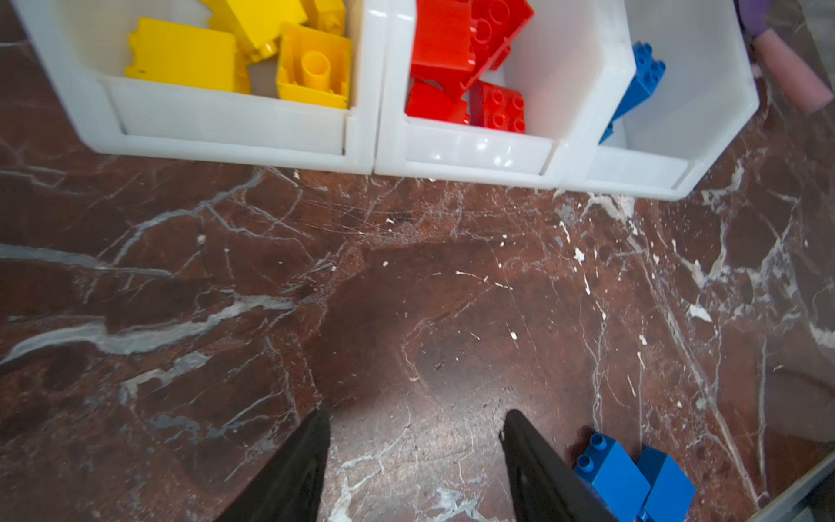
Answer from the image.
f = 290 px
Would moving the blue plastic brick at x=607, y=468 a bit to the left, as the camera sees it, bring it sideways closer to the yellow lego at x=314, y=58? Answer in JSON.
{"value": "yes"}
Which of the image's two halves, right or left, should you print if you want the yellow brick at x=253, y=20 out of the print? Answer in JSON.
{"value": "right"}
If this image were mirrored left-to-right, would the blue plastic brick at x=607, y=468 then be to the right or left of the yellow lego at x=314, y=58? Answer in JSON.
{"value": "left"}
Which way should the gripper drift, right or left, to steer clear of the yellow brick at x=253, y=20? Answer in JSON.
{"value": "right"}
